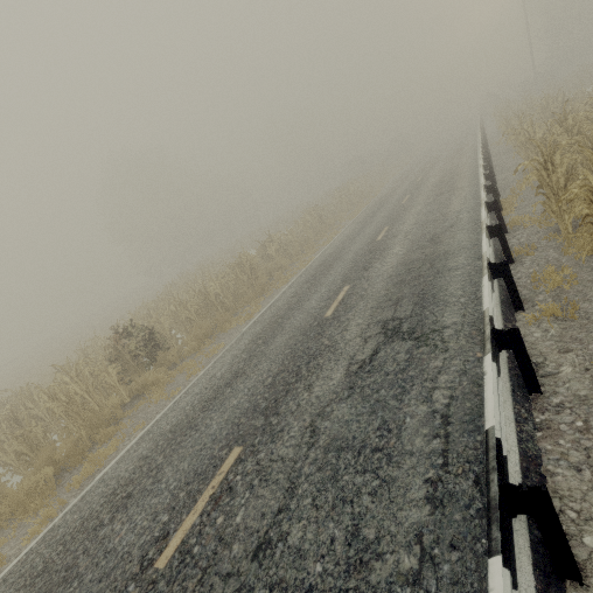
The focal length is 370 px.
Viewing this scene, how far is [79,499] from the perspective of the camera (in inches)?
270

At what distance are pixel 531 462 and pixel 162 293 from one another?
849 inches

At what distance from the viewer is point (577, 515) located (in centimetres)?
294

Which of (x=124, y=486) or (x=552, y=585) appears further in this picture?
(x=124, y=486)

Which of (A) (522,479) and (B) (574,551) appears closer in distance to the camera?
(B) (574,551)

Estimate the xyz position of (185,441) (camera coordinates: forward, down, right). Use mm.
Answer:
(6700, 2583, -1984)

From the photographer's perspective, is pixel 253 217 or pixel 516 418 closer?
pixel 516 418

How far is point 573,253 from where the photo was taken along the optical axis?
669 centimetres

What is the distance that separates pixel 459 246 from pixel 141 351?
10.4 metres

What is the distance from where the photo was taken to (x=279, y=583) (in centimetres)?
339

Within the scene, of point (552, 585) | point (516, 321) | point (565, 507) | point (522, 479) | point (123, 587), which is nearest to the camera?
point (552, 585)

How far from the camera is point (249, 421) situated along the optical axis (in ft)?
20.3

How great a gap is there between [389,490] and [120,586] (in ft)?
10.6

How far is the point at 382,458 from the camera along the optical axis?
4.18 meters

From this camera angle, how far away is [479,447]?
376 centimetres

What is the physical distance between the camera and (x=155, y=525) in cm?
493

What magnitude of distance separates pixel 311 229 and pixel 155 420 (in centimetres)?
1817

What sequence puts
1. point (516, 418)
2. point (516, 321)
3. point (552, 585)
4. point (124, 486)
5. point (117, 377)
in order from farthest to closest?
point (117, 377) → point (124, 486) → point (516, 321) → point (516, 418) → point (552, 585)

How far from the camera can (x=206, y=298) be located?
603 inches

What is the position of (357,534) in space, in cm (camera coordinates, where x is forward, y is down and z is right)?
(349, 221, 57)

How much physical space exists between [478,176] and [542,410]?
14.8 meters

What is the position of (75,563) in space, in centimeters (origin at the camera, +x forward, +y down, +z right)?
(508, 357, -297)
